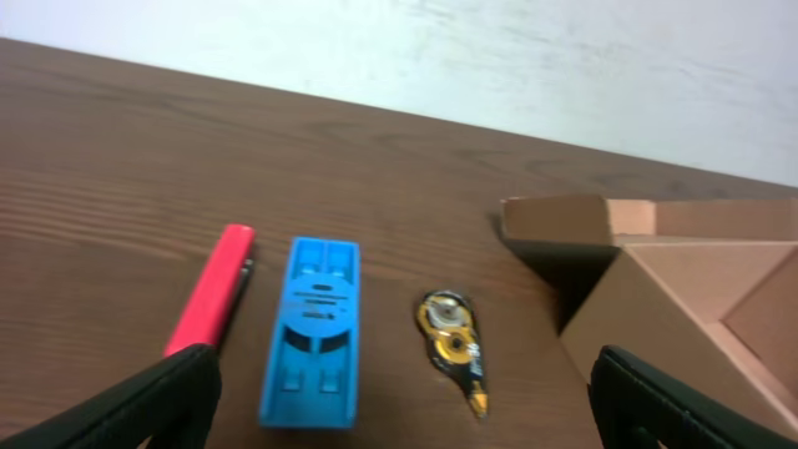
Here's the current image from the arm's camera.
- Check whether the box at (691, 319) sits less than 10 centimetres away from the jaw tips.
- No.
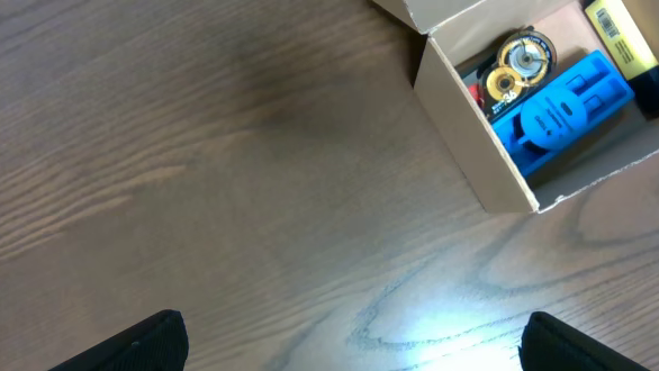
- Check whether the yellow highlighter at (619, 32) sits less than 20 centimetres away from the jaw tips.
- No.
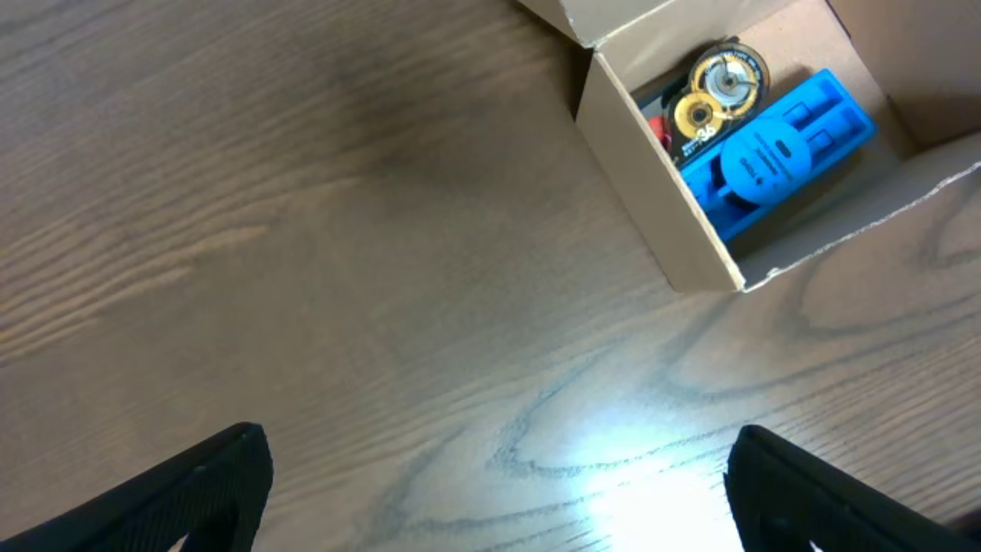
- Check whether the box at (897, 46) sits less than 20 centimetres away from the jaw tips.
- No.
